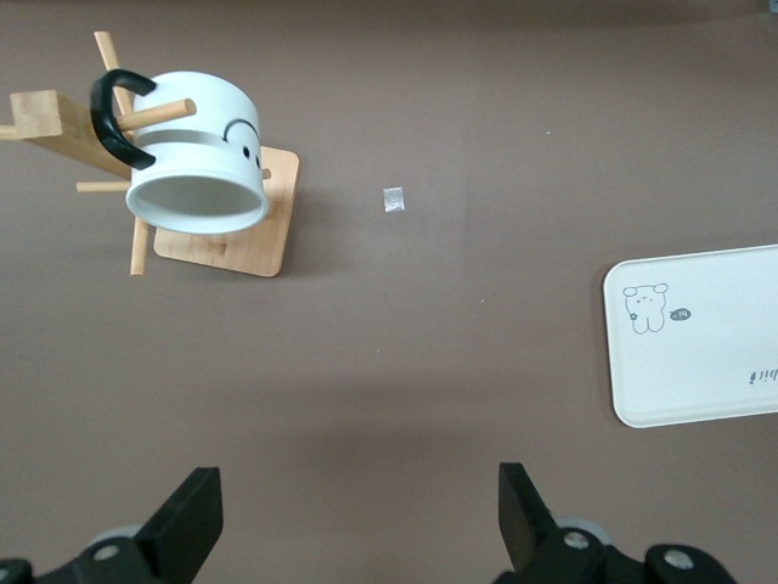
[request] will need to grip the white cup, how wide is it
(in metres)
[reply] 0.091
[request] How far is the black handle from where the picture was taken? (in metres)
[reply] 0.281
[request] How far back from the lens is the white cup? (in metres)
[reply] 0.298
